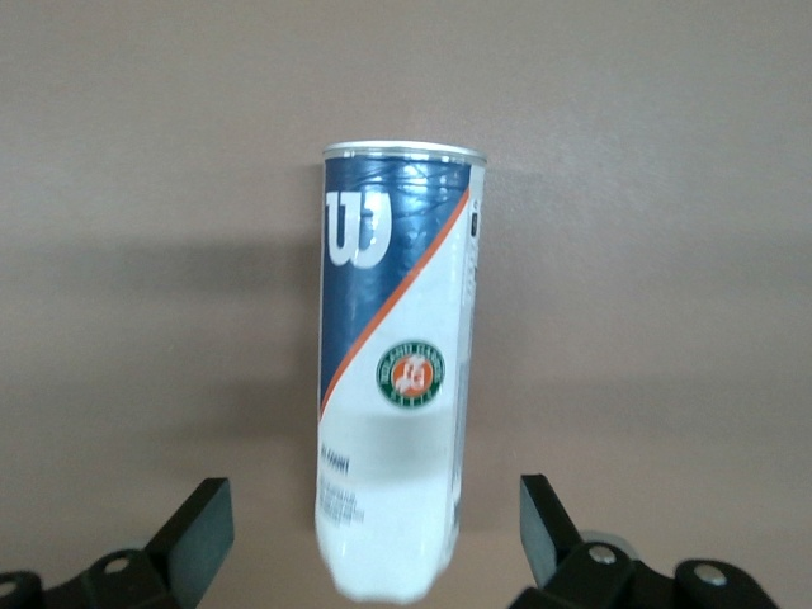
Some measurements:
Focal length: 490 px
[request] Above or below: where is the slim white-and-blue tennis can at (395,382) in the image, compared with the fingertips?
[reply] above
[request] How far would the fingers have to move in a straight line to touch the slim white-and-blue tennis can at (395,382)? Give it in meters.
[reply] 0.05 meters
